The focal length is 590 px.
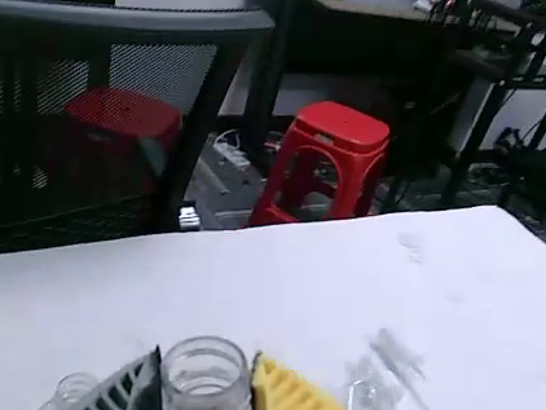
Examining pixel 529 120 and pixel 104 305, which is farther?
pixel 529 120

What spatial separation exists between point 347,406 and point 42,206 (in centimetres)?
33.6

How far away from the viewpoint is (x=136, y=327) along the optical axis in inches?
15.93

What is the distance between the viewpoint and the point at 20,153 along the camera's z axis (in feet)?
1.648

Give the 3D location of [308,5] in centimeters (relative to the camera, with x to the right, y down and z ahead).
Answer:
(12.3, -71.3, 218.9)

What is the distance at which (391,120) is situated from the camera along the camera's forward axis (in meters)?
2.534

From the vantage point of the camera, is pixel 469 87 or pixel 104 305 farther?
pixel 469 87

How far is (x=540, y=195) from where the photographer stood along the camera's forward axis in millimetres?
1751

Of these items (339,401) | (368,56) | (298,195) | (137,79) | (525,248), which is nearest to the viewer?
(339,401)

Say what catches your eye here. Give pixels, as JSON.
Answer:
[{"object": "clear bottle", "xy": [203, 391]}]

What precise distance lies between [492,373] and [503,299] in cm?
10.7

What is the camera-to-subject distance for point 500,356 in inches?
19.77

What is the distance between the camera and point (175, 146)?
22.68 inches

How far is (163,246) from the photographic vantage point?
1.584 feet

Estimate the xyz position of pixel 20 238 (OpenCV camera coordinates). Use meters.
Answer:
(-0.244, 0.032, 0.548)

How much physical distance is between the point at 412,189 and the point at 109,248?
2125 millimetres

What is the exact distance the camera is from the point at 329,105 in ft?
6.364

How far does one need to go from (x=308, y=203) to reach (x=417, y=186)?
0.659 m
